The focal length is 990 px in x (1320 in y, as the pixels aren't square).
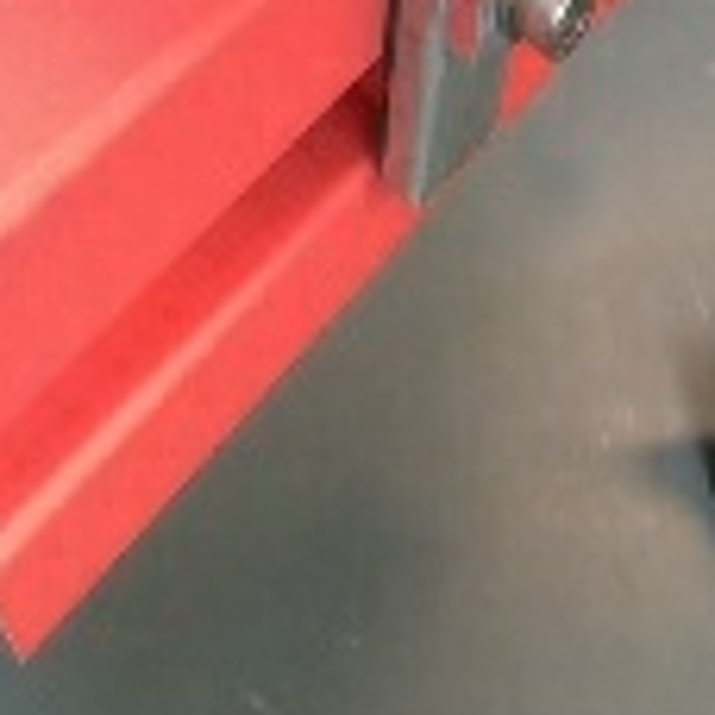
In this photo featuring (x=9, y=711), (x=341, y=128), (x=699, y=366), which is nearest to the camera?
(x=341, y=128)

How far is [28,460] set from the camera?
128 mm

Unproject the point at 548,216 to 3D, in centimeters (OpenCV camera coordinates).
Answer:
(5.5, -3.1, 28.6)

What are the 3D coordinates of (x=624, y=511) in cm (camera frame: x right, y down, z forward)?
(6.6, 2.8, 25.2)

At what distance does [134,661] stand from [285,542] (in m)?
0.042

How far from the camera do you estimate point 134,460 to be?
13.8 centimetres

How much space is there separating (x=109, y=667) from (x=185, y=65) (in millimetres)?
153

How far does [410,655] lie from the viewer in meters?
0.235

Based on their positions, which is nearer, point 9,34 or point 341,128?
point 9,34

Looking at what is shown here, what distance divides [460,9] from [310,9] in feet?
0.077

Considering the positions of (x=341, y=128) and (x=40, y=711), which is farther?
(x=40, y=711)

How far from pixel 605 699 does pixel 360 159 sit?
12.8 centimetres

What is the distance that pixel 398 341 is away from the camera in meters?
0.268

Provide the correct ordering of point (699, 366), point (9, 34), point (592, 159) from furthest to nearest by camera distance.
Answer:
1. point (592, 159)
2. point (699, 366)
3. point (9, 34)

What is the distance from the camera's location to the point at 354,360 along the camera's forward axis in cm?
26.5

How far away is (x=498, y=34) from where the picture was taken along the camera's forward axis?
0.139 m

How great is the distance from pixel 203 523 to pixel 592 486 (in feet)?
0.321

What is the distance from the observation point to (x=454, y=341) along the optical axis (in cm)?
26.9

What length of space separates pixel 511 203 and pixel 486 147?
0.056 ft

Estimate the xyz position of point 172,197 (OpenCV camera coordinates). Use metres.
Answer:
(-0.022, -0.014, 0.114)

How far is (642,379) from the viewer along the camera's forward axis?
0.875 feet

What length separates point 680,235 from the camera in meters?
0.286
